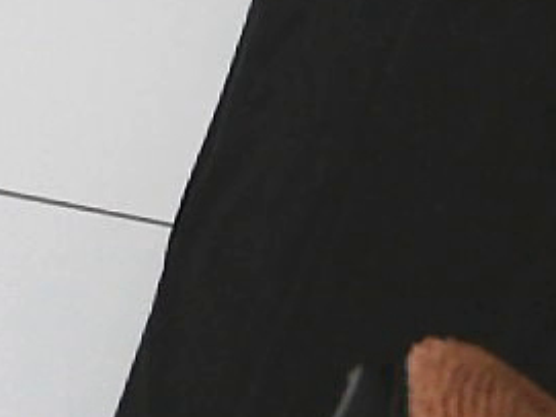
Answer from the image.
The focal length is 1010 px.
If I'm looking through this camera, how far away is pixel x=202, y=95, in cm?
97.5 cm.
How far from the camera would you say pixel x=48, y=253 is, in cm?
94.0 cm.
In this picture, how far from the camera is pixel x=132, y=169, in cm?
95.7 cm.
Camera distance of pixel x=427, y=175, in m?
0.774 m.
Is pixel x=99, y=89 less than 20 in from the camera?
No.
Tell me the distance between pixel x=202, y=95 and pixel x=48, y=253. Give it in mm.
199 mm.
